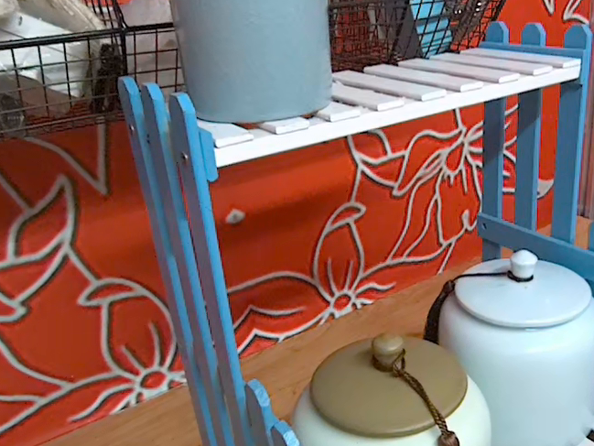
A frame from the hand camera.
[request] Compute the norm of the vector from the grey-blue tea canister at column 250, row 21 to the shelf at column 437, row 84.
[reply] 13.3 centimetres
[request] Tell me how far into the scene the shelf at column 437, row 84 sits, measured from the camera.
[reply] 37.7 centimetres
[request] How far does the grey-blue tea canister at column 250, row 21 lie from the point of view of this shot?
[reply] 29.7 centimetres
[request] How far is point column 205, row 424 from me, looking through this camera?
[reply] 41.6 centimetres
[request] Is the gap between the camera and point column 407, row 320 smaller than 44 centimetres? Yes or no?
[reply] no
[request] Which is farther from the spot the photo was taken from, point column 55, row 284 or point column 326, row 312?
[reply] point column 326, row 312
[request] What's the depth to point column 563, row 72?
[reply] 41.0 centimetres
